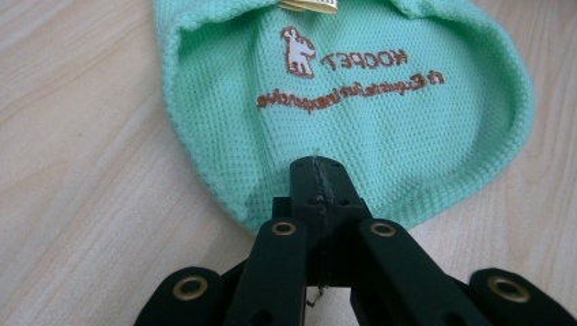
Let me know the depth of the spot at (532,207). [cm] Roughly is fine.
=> Approximately 13 cm
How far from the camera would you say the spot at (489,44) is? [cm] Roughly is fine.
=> Approximately 14 cm
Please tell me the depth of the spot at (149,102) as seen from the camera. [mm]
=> Approximately 120 mm
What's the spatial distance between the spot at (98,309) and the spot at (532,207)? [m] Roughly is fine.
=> Approximately 0.17 m
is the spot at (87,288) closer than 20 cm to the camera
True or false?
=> True
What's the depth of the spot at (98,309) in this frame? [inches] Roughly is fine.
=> Approximately 4 in
